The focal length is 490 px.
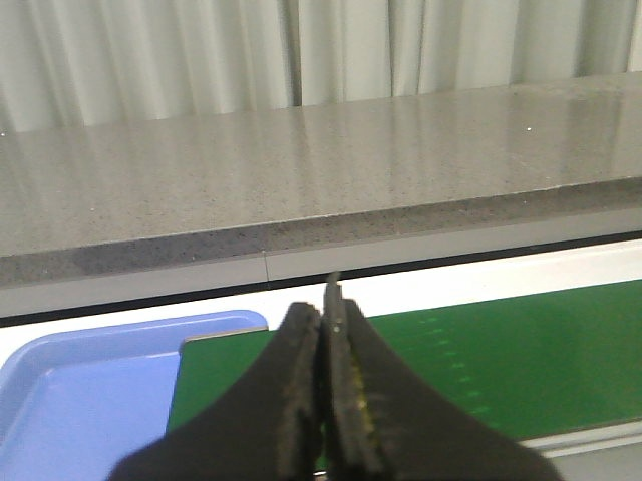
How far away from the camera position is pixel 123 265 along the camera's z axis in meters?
0.592

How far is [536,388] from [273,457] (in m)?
0.355

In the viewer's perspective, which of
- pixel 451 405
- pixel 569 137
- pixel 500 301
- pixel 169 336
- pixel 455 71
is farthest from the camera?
pixel 455 71

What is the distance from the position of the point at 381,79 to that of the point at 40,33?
763 millimetres

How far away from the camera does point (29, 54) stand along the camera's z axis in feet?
3.541

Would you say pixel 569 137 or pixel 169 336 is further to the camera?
pixel 569 137

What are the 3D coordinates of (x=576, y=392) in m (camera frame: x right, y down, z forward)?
(0.182, 0.125, 0.355)

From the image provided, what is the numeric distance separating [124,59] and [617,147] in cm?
99.2

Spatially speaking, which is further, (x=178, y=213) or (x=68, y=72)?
(x=68, y=72)

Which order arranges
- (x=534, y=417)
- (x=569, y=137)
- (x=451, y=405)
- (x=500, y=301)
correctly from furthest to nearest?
(x=569, y=137)
(x=500, y=301)
(x=534, y=417)
(x=451, y=405)

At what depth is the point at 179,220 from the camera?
0.617 m

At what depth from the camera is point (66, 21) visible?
1.035 metres

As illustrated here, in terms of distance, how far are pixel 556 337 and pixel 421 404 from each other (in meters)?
0.387

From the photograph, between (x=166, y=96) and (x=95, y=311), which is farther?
(x=166, y=96)

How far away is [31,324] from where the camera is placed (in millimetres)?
604

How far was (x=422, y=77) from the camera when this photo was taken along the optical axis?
1.206 meters

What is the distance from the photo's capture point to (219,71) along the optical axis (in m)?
1.124

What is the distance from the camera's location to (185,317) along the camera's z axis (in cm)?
54.1

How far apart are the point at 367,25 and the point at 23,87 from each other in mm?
777

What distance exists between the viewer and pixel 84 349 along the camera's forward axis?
52.1cm

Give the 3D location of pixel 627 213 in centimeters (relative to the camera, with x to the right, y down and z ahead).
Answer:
(40.6, -0.6, 65.9)

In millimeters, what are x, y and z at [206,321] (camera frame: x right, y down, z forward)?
(-125, 111, 532)

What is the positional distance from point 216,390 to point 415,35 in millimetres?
997
